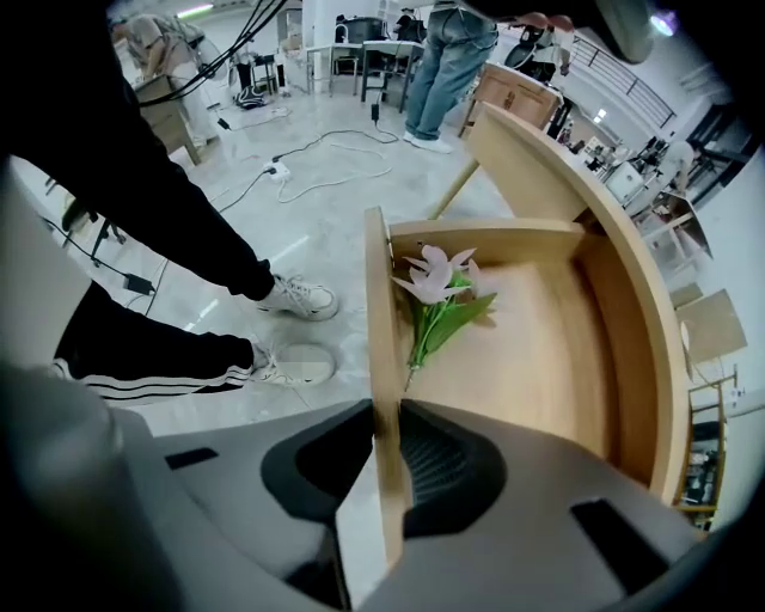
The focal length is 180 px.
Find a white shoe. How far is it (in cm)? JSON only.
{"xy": [312, 303], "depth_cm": 43.5}
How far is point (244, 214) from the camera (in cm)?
58.4
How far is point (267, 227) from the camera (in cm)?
57.3
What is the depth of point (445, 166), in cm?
92.3
